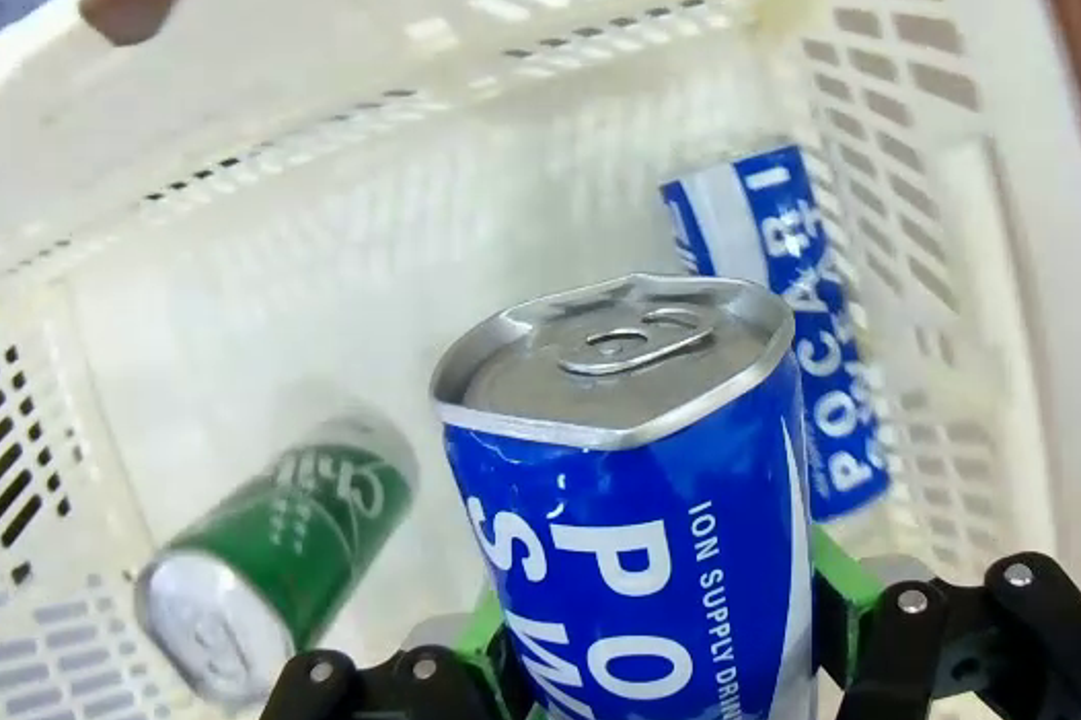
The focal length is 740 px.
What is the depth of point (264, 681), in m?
0.167
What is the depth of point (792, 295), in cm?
23.9
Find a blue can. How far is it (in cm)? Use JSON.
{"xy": [644, 521], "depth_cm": 9.2}
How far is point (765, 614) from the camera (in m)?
0.103
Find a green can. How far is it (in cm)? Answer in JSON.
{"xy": [282, 550], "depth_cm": 18.5}
